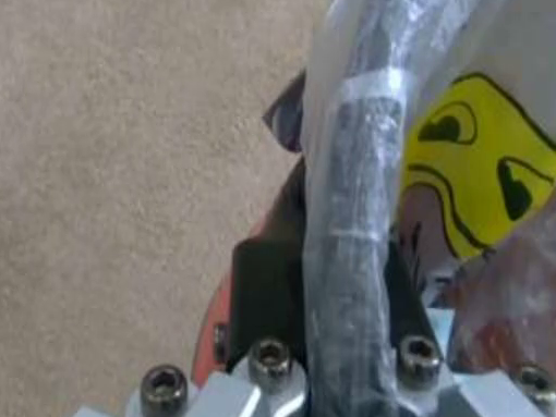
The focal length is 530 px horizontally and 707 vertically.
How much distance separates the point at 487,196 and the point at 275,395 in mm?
124

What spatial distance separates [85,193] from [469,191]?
35.1cm

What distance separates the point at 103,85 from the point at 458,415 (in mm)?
466

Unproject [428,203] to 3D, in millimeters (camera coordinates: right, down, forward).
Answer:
(57, -1, 202)

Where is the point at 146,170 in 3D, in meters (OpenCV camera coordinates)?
(-0.118, -0.026, 0.476)

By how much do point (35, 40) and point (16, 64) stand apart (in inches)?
1.03

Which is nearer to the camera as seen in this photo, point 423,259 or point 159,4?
point 423,259

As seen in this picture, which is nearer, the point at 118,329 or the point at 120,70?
the point at 118,329

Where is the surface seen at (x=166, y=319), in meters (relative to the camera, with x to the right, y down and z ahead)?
(-0.093, 0.069, 0.437)

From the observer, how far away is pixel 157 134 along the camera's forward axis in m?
0.491

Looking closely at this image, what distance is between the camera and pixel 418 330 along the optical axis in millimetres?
98

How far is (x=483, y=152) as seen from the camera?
181mm

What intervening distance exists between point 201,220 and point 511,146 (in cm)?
33.5

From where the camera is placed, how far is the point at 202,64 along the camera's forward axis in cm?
53.1

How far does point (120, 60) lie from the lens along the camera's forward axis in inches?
19.98

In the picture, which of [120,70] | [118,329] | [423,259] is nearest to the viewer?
[423,259]

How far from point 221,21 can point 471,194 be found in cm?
41.1

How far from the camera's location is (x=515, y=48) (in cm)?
15.8

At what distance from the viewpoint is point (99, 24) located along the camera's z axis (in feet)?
1.688

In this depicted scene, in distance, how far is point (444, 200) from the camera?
199 mm

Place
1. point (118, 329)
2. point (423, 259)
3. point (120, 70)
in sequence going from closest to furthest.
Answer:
1. point (423, 259)
2. point (118, 329)
3. point (120, 70)

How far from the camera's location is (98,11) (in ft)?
1.702

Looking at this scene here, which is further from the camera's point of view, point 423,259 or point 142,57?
point 142,57
